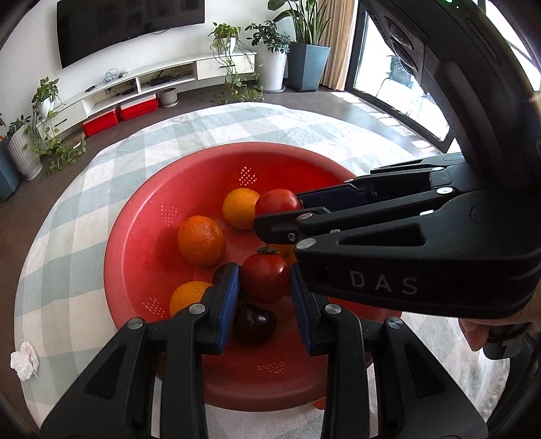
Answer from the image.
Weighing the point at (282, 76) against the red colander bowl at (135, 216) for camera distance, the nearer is the red colander bowl at (135, 216).
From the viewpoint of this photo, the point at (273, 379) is 79 mm away.
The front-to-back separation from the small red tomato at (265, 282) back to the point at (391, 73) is 1546 mm.
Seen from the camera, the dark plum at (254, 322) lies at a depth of 116 mm.
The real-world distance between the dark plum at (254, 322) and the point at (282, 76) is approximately 2146 mm.
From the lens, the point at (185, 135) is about 300 mm away.
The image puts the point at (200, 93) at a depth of 1734 mm.
